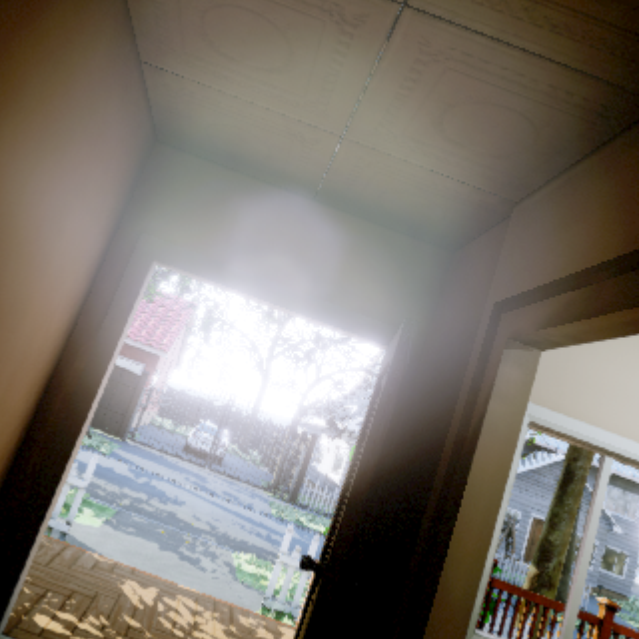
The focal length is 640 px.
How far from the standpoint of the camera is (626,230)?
1.98m

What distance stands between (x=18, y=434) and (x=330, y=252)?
1957 millimetres

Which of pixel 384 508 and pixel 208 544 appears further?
pixel 208 544

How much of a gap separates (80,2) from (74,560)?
4303 millimetres

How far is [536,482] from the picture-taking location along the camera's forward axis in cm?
3276

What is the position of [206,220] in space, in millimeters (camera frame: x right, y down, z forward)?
(-671, -586, 3680)

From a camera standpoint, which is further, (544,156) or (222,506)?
(222,506)

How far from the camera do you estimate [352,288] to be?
3764 mm

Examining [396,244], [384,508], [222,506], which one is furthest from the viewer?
[222,506]

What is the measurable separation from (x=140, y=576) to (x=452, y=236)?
3.71 m

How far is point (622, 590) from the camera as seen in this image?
118 feet

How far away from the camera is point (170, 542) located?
11055 mm

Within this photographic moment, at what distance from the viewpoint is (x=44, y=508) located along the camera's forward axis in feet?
10.9

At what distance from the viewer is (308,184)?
361cm

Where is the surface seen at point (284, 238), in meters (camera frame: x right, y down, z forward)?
(-0.22, -0.48, 3.74)

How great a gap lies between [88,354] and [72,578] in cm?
203

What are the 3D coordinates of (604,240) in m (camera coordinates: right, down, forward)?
(0.90, -0.26, 2.09)

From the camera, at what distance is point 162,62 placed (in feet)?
9.09

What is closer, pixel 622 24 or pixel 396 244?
pixel 622 24

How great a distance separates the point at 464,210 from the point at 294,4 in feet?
4.99

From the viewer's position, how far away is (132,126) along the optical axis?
122 inches

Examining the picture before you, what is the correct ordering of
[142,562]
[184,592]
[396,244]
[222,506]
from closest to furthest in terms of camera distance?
[396,244] < [184,592] < [142,562] < [222,506]

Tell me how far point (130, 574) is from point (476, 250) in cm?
378
